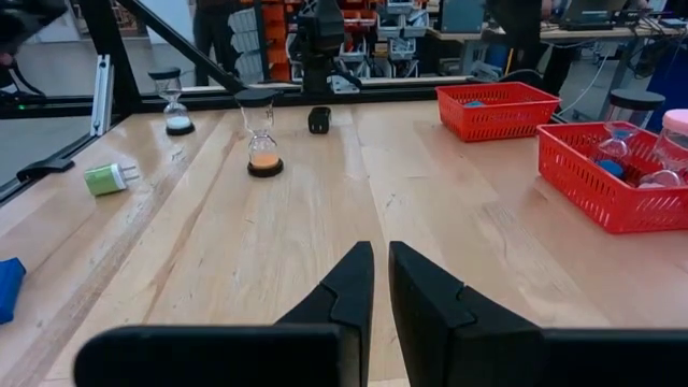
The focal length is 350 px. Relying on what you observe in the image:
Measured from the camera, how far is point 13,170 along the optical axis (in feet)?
1.551

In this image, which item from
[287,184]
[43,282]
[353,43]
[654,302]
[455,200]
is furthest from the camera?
[353,43]

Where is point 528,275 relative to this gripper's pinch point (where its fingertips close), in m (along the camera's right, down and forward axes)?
(0.136, 0.046, 0.170)

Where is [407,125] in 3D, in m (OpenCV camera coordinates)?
(0.103, -0.118, 0.582)

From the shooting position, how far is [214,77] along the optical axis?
650 millimetres

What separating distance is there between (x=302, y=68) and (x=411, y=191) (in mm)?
384

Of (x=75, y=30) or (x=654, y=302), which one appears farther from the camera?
(x=75, y=30)

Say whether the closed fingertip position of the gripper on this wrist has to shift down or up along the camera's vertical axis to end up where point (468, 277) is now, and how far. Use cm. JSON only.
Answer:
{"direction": "down", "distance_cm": 4.7}

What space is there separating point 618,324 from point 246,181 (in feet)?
1.244

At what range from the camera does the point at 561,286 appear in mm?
268

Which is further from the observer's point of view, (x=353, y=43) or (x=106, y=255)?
(x=353, y=43)

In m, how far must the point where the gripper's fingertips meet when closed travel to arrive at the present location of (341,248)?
0.208

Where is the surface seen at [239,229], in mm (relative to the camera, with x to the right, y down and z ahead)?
(-106, 33, 343)

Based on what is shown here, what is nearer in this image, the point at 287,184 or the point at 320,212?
the point at 320,212

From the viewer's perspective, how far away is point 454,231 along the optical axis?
33.2cm

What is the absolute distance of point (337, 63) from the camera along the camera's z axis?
685 millimetres

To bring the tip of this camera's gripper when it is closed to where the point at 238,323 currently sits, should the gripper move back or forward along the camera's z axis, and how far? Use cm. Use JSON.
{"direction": "forward", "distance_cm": 13.9}

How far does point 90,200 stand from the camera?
15.71 inches

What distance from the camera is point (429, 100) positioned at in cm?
69.5

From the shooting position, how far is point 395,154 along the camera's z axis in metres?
0.483

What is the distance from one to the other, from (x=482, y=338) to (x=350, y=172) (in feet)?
1.295

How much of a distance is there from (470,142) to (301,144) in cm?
25.0

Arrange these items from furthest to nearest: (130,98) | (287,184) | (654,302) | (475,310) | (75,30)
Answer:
1. (75,30)
2. (130,98)
3. (287,184)
4. (654,302)
5. (475,310)

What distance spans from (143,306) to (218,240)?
0.285 feet

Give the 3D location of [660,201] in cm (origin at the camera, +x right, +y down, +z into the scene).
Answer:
(26.7, 0.5, 29.3)

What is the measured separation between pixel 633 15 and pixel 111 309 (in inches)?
120.41

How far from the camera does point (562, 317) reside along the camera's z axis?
243mm
